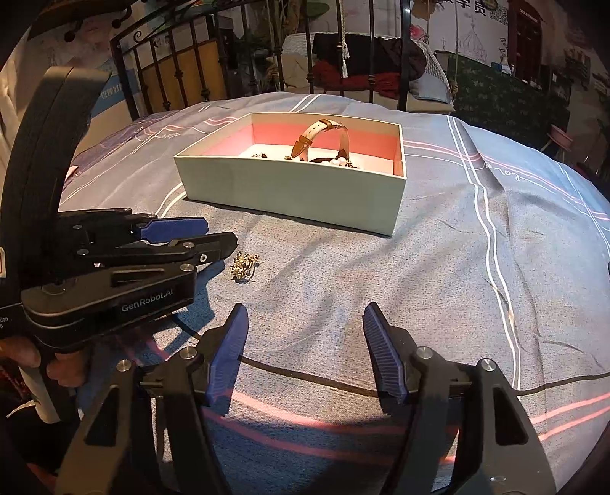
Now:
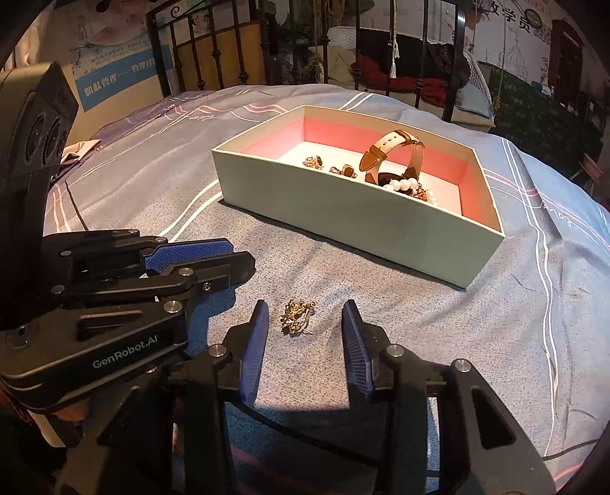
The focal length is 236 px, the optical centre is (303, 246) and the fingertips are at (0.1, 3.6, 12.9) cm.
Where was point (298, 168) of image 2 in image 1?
[241, 159]
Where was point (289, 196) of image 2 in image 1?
[233, 182]
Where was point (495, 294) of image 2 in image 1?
[421, 236]
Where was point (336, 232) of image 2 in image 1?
[273, 206]
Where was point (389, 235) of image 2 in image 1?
[310, 198]
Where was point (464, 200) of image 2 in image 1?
[394, 170]
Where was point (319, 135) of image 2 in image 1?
[267, 137]
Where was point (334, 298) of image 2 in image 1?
[273, 252]
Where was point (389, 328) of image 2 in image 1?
[318, 268]
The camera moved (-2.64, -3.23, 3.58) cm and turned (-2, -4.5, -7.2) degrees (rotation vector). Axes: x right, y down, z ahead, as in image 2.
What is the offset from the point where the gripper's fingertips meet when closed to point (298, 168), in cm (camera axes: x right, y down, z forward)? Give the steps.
Same point in image 1: (241, 159)
Lens distortion: too large to triangulate
Depth by eye ≈ 13.0 cm
Right of the camera ≈ -0.3 cm
Down from the camera ≈ -4.5 cm
Offset = (right, down, depth) − fingertips = (-0.3, -4.5, 13.0) − (0.1, 3.6, 12.9) = (-0.4, -8.1, 0.1) cm
Between the fingers? no
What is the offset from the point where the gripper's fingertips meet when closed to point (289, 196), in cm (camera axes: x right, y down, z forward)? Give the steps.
Same point in image 1: (233, 182)
Lens distortion: too large to triangulate
Depth by eye ≈ 14.8 cm
Right of the camera = (x − centre x) × depth / focal length = (289 − 303) × 14.8 / 236 = -0.9 cm
Down from the camera = (y − centre y) × depth / focal length = (196 − 246) × 14.8 / 236 = -3.1 cm
Offset = (right, down, depth) − fingertips = (-0.9, -3.1, 14.8) − (0.1, 3.6, 12.9) = (-1.0, -6.7, 1.9) cm
Between the fingers? no
